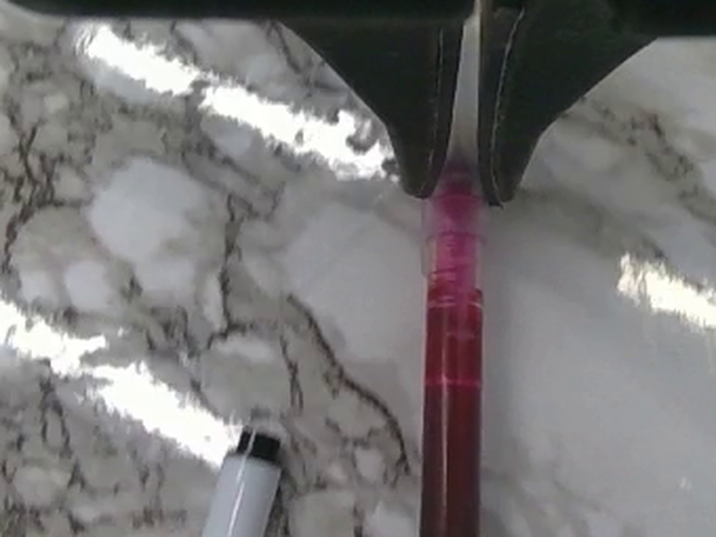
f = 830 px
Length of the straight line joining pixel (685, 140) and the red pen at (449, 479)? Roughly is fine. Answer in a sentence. The Euclidean distance from pixel (685, 140) to the red pen at (449, 479) measures 3 inches.
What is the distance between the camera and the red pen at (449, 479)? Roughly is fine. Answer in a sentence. The distance from the camera to the red pen at (449, 479) is 5 inches.
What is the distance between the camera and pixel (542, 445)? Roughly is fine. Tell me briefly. Measured from the camera, pixel (542, 445) is 5 inches away.
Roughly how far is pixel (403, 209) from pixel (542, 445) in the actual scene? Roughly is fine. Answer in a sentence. The real-world distance between pixel (403, 209) and pixel (542, 445) is approximately 2 inches.
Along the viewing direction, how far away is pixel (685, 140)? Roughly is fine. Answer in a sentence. From where the picture was taken, pixel (685, 140) is about 6 inches away.
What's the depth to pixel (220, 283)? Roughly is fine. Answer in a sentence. Seen from the camera, pixel (220, 283) lies at a depth of 6 inches.
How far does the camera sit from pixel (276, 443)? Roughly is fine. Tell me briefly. From the lens, pixel (276, 443) is about 6 inches away.
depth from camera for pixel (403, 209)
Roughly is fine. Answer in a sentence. From the look of it, pixel (403, 209) is 6 inches from the camera.
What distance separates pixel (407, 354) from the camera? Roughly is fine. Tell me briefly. The range from the camera to pixel (407, 354) is 6 inches.
